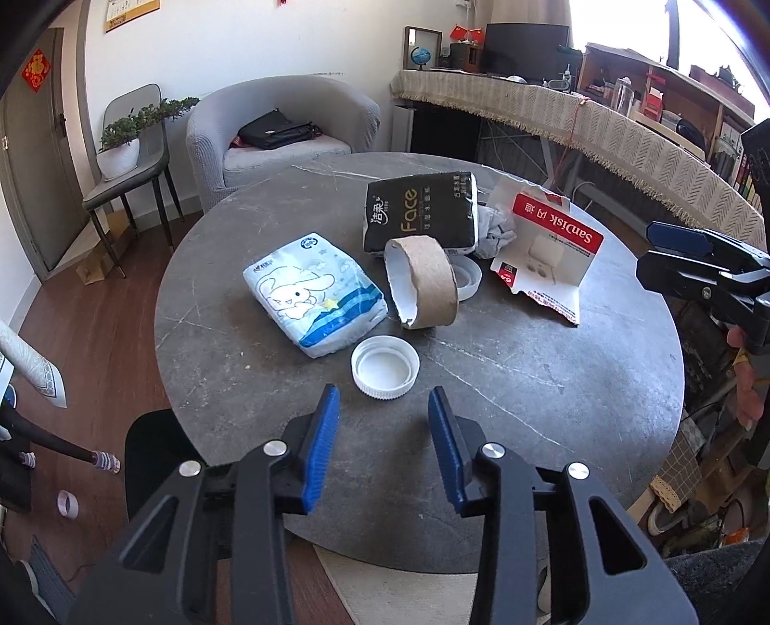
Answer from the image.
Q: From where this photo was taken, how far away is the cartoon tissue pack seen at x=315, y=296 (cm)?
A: The depth is 15.3 centimeters.
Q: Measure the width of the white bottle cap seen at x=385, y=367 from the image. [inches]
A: Approximately 1.3 inches.
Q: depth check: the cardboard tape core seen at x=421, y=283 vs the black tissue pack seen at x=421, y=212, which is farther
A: The black tissue pack is deeper.
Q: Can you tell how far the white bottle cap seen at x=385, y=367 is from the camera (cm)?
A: 14.2 centimeters from the camera.
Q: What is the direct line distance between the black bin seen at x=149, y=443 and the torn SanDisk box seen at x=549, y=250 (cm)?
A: Around 56.3 centimeters, point to point.
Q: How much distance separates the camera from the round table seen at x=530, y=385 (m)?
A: 0.139 meters or so.
